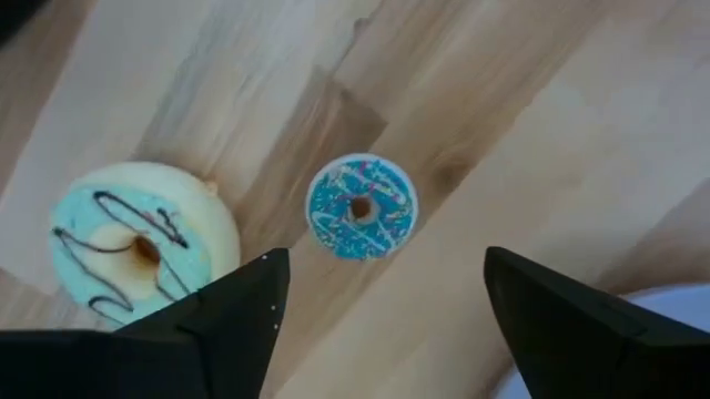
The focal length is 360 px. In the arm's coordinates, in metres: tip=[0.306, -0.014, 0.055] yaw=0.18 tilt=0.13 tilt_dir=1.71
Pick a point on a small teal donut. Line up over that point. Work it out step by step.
Small teal donut: at (359, 208)
Where the gripper would land: (381, 225)
Offset right in the picture: about -0.009 m
Offset up in the picture: about 0.007 m
Picture right, in the arm's axes = (cos(yaw), sin(yaw)) = (cos(0.18), sin(0.18)) = (0.984, 0.179)
Picture up, in the arm's axes = (-sin(yaw), cos(yaw)) = (-0.179, 0.984)
Move = offset right * picture right + offset up * picture up = -0.009 * (0.984, 0.179) + 0.007 * (-0.179, 0.984) = (-0.010, 0.005) m
Goal = tip + move = (0.306, -0.014) + (-0.010, 0.005) = (0.296, -0.009) m
Length of the move = sqrt((-0.010)^2 + 0.005^2) = 0.011 m
Lined up before moving (within 0.02 m)? 0.011 < 0.02, so yes
